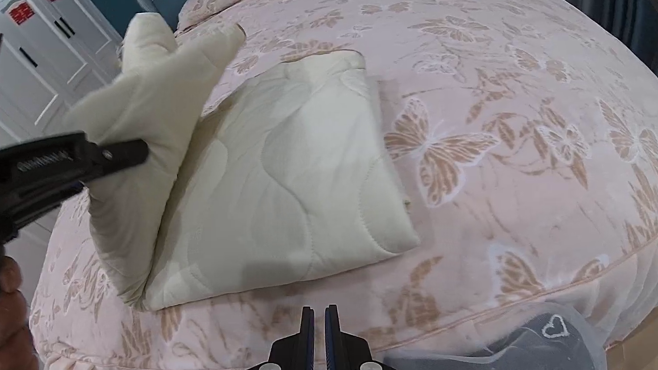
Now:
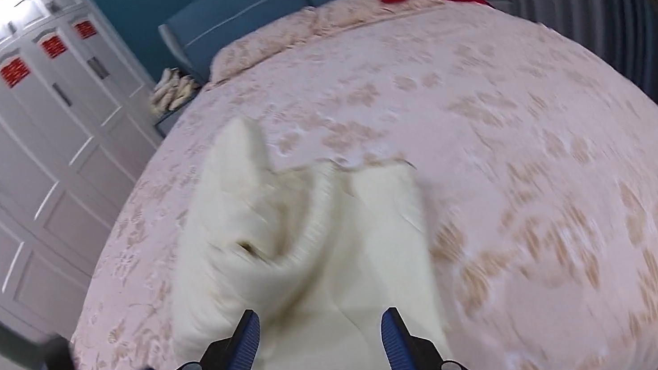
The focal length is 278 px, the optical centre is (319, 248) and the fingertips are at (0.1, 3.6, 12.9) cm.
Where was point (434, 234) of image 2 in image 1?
[392, 122]
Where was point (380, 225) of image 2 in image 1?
[316, 94]
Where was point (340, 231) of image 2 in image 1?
[270, 109]
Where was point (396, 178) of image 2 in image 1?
[341, 60]
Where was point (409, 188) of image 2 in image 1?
[355, 68]
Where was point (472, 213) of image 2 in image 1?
[436, 105]
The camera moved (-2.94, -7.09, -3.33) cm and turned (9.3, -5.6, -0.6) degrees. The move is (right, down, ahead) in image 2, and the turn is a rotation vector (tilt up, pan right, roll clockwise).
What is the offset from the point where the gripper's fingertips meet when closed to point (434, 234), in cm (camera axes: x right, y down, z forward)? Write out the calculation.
In image 1: (392, 122)
Lens distortion: too large to triangulate
Depth ≈ 30.3 cm
Right of the camera ≈ 13.3 cm
Down from the camera ≈ -1.6 cm
From the fingertips = (right, down, depth) − fingertips = (13.3, -1.6, 30.3) − (0.1, 3.6, 12.9) = (13.2, -5.2, 17.4) cm
Between the fingers? no
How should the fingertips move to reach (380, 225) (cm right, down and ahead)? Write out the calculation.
In image 1: (316, 94)
Lens distortion: too large to triangulate
Depth ≈ 26.1 cm
Right of the camera = (x − centre x) × depth / focal length = (380 − 319) × 26.1 / 278 = 5.7 cm
Down from the camera = (y − centre y) × depth / focal length = (225 − 248) × 26.1 / 278 = -2.2 cm
From the fingertips = (right, down, depth) − fingertips = (5.7, -2.2, 26.1) − (0.1, 3.6, 12.9) = (5.6, -5.8, 13.2) cm
Between the fingers? no
